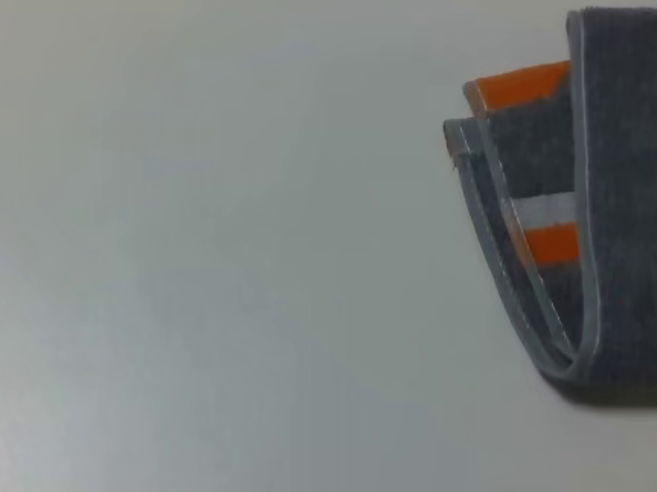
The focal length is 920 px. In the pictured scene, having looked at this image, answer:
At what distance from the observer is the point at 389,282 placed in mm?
374

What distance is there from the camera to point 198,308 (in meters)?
0.362

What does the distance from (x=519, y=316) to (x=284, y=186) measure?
0.110 m

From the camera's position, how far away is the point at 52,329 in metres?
0.354

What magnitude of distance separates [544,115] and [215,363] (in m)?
0.168

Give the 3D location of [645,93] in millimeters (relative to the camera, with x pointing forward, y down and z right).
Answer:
(386, -61, 127)

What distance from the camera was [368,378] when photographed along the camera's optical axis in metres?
0.354

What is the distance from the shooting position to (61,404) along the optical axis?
13.42 inches

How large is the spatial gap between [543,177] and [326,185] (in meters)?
0.088

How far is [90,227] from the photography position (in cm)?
37.5

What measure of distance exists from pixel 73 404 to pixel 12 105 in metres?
0.140

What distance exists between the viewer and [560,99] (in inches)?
15.39

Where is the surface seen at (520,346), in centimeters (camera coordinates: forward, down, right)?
(36.7, 3.9, 7.5)

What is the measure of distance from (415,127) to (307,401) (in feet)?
0.442

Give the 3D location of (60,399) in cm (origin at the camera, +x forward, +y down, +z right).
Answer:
(34.2, 5.8, -10.0)

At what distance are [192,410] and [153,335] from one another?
34 mm

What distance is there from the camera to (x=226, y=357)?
13.92 inches

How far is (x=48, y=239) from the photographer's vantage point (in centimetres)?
37.2
